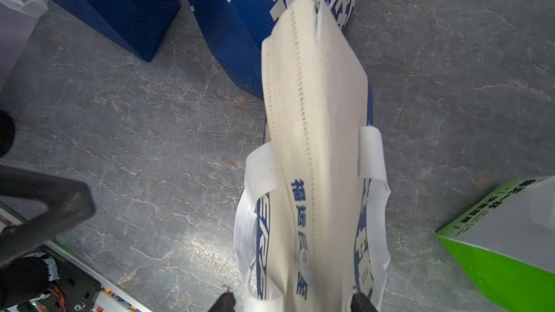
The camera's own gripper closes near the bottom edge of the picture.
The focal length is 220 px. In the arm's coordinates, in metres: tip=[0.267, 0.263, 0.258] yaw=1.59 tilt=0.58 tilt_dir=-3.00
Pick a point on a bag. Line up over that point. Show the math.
Bag: pixel (237, 15)
Spot straight below the gripper: (304, 236)
Error right in the image ≈ -0.048 m
Error up in the image ≈ 0.183 m
Image right, in the arm's axes = (cos(yaw), sin(yaw)) = (cos(1.59), sin(1.59)) = (-0.019, 1.000)
Image up, in the arm's axes = (-sin(yaw), cos(yaw)) = (-1.000, -0.019)
Move = error right × image right + error up × image up = -0.048 × (-0.019, 1.000) + 0.183 × (-1.000, -0.019) = (-0.182, -0.051) m
Goal = tip + move = (0.267, 0.263) + (-0.182, -0.051) = (0.085, 0.212) m
Distance to move = √((-0.182)² + (-0.051)²) = 0.189 m
Already lined up (within 0.02 m)? 0.189 ≥ 0.02, so no
